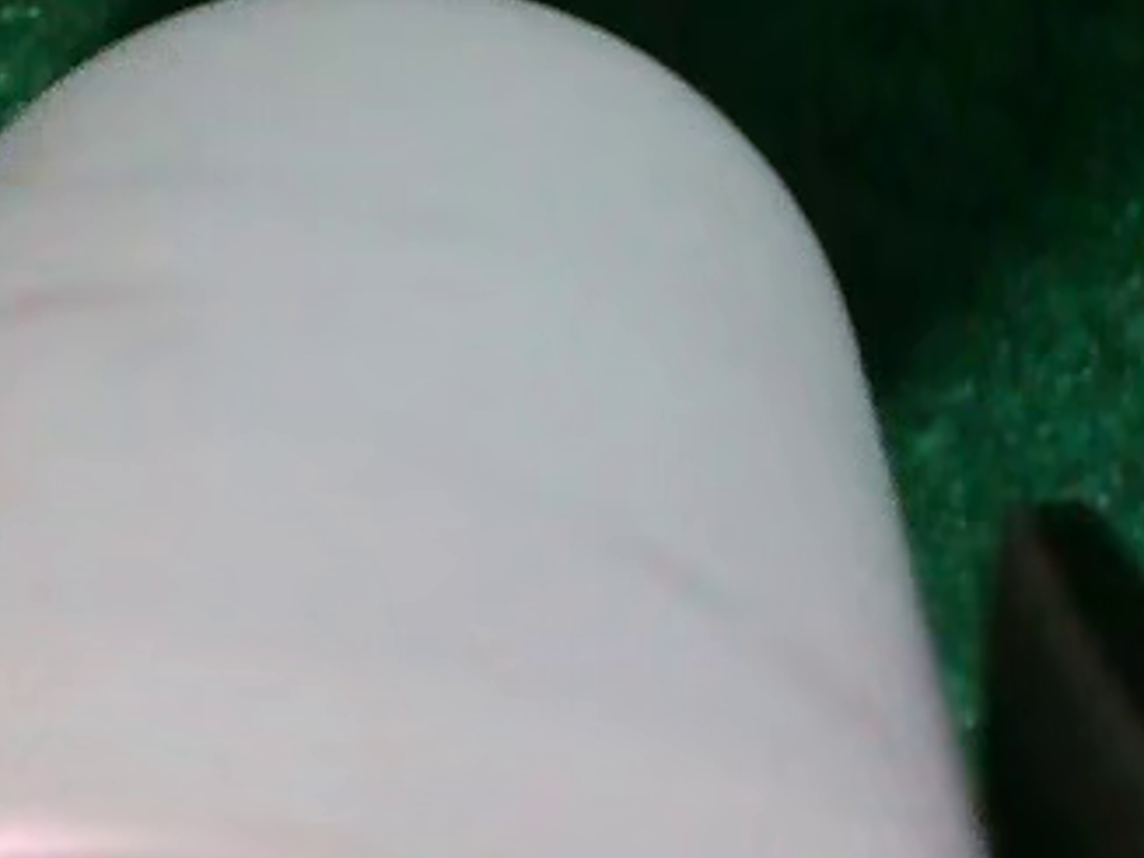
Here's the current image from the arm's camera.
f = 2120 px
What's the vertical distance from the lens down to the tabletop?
6.0 inches
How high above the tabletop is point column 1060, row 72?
0.0 inches
